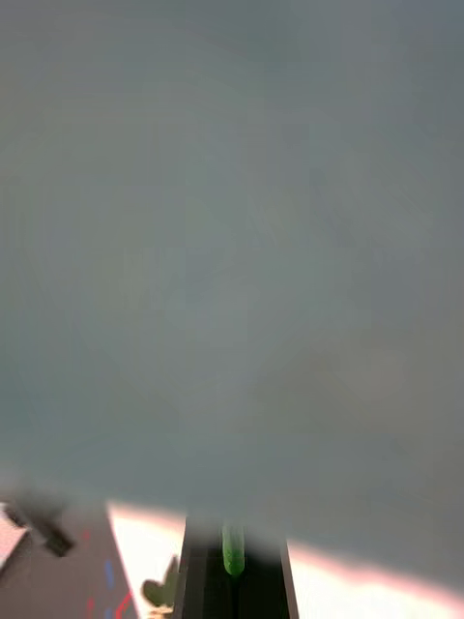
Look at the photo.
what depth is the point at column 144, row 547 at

The point at column 144, row 547 sits about 58.6 cm away.

